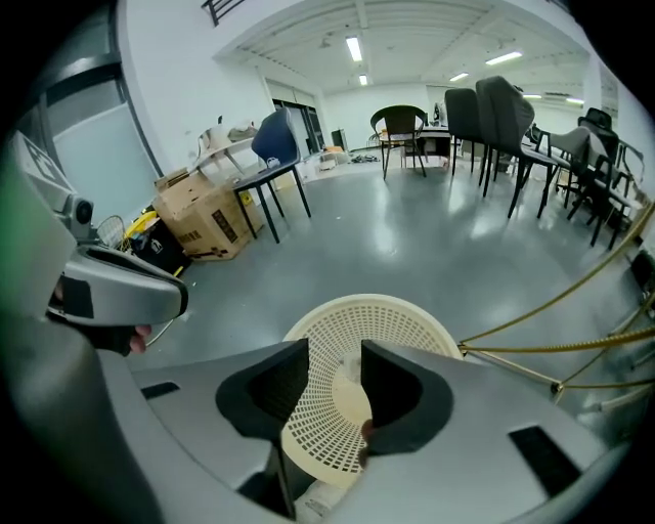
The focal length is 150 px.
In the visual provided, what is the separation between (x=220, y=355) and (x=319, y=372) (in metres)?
0.558

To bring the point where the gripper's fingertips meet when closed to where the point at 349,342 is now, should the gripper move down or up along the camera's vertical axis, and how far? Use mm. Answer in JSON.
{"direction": "down", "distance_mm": 119}

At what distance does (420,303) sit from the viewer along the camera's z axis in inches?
20.16

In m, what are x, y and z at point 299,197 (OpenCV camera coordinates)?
(-0.369, -0.812, 1.799)

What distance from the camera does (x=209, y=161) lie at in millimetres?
1032

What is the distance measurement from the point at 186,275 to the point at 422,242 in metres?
1.888

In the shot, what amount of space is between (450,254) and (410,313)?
0.587 metres

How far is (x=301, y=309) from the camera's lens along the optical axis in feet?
2.066

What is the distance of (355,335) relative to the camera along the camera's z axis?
1.015ft

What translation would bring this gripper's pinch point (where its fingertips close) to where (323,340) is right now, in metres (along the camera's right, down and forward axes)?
(-0.004, 0.104, 0.189)

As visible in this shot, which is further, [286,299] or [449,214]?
[449,214]

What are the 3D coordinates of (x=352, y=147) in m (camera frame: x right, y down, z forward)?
(1.028, -5.130, 5.931)

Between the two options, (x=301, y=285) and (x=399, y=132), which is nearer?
(x=301, y=285)

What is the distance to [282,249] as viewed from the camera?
1002mm

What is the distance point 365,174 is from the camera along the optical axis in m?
1.877

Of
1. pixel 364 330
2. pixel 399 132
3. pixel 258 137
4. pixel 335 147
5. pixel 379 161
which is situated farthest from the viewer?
pixel 335 147

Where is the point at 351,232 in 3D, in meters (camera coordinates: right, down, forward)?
(0.136, -0.185, 0.934)

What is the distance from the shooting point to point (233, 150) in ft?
4.051

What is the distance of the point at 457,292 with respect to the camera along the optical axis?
49.2 centimetres

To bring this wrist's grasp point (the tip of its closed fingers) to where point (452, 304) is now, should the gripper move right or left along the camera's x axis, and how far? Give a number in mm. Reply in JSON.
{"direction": "right", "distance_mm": 457}

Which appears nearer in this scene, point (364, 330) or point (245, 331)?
point (364, 330)

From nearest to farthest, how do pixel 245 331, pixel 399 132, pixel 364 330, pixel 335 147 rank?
pixel 364 330 < pixel 245 331 < pixel 399 132 < pixel 335 147

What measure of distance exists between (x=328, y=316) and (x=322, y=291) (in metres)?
0.379

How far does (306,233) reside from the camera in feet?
3.510

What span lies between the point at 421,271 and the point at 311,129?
6145mm

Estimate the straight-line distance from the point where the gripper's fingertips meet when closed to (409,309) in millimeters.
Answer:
203

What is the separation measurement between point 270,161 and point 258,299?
1.033 metres
